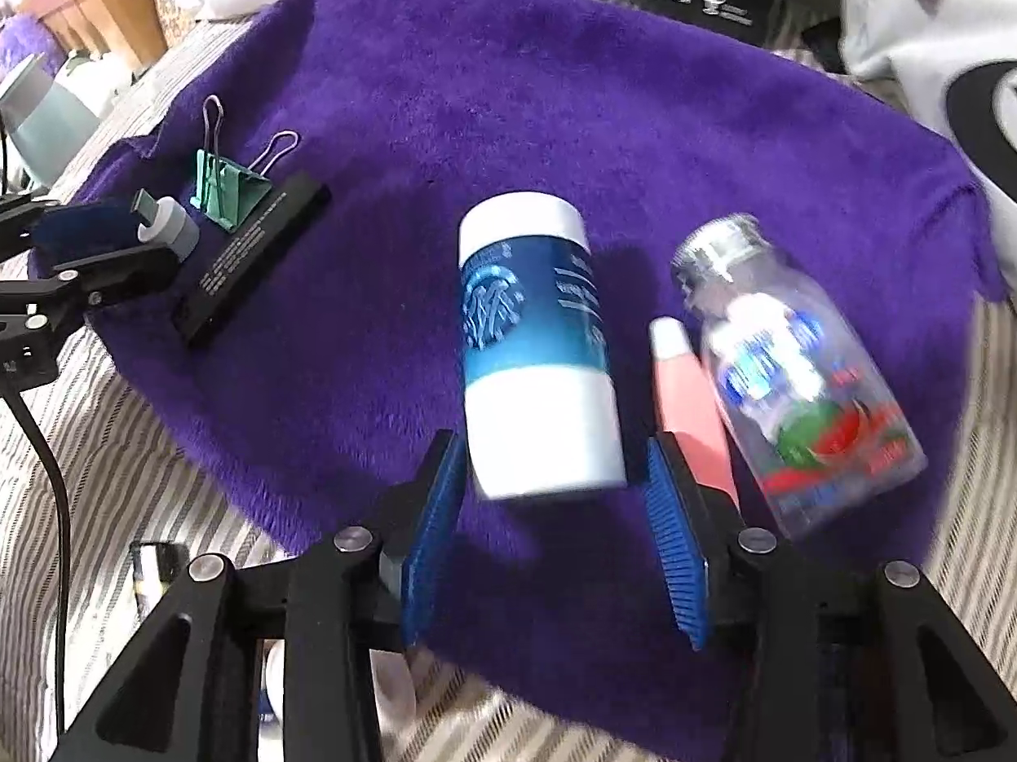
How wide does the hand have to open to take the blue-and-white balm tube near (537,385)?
3.3 centimeters.
